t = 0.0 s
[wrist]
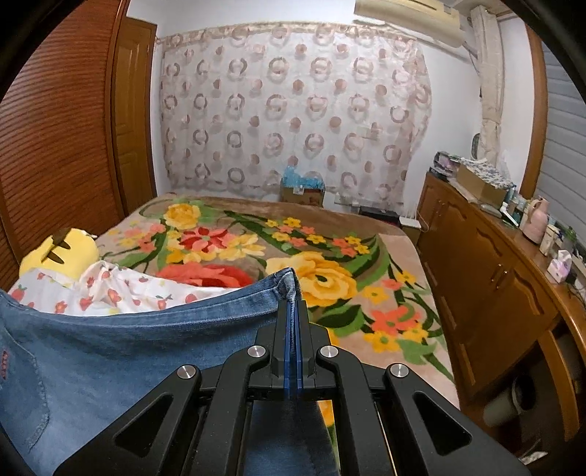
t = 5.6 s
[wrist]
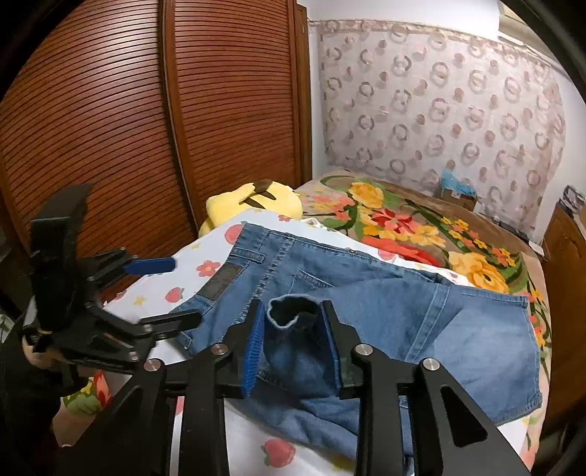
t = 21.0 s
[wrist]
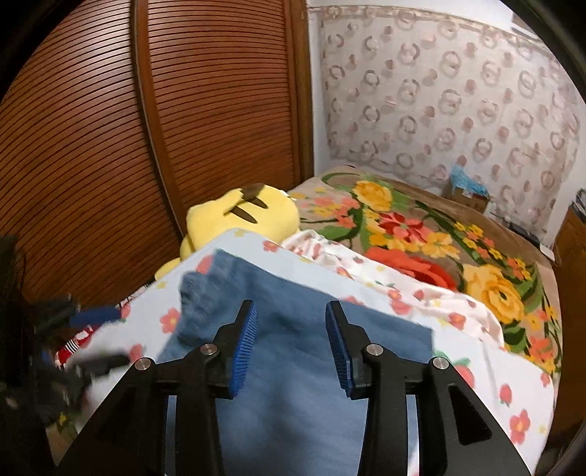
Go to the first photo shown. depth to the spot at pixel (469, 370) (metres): 0.78
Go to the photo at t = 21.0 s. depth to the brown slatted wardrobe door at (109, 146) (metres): 0.48
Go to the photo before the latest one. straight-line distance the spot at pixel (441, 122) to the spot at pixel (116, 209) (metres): 2.00
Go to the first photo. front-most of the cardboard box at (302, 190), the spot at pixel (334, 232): spot at pixel (334, 232)
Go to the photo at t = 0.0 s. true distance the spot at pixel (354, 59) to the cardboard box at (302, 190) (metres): 1.07
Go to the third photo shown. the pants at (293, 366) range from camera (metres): 0.21
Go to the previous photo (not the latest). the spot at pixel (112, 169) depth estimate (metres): 0.55
